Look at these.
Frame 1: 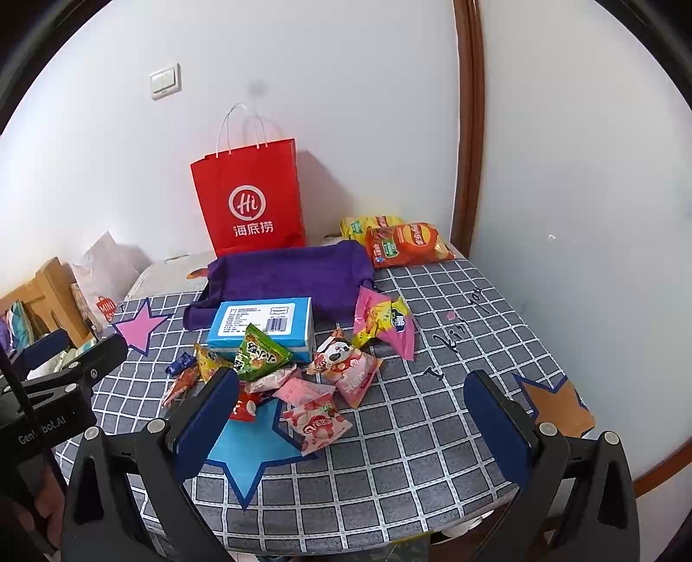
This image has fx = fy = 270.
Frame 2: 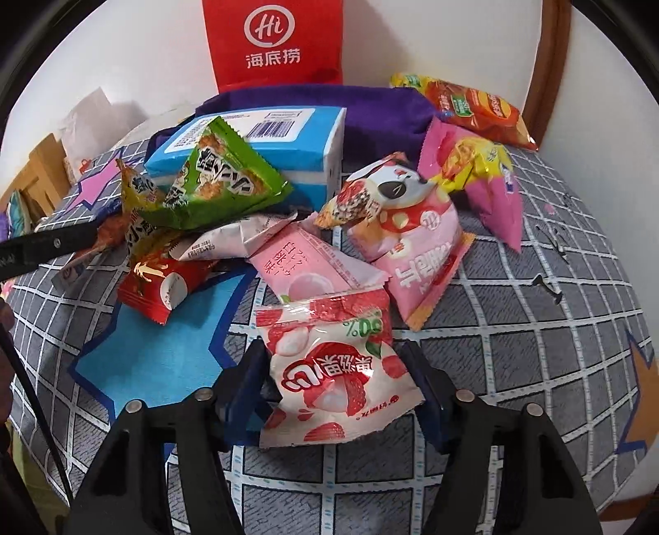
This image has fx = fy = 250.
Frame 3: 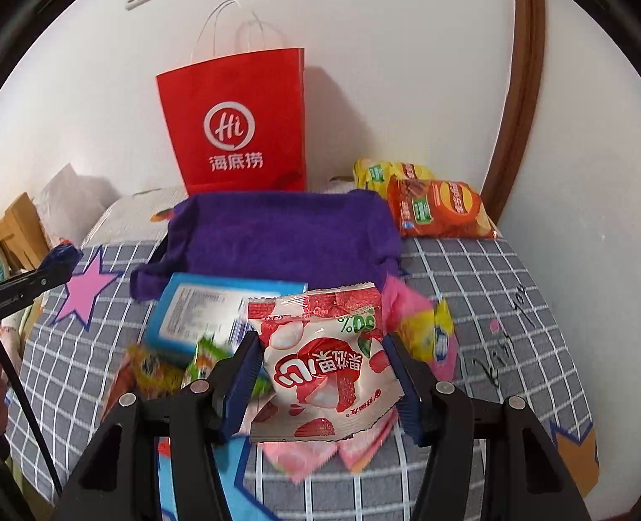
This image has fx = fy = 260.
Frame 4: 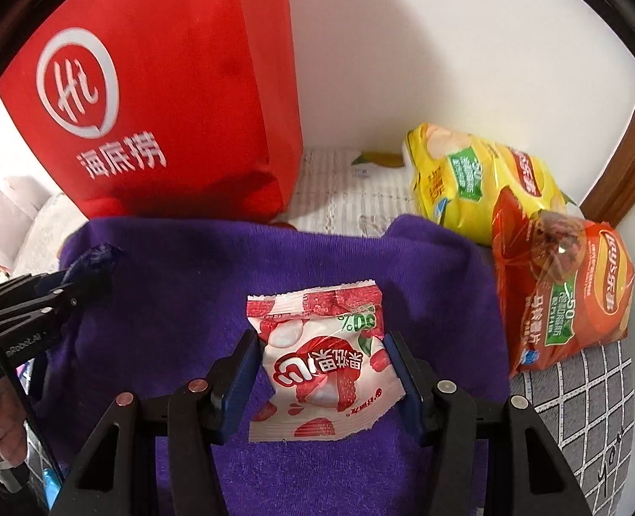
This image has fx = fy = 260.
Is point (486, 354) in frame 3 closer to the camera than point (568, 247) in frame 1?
Yes.
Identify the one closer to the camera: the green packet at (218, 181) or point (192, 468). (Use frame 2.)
Point (192, 468).
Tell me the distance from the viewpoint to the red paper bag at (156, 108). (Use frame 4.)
10.1 centimeters.
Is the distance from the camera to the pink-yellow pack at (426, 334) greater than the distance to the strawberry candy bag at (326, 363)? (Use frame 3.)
Yes.
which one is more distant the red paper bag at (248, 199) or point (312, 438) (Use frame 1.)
The red paper bag at (248, 199).
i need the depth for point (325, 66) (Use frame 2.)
30.5 centimeters.
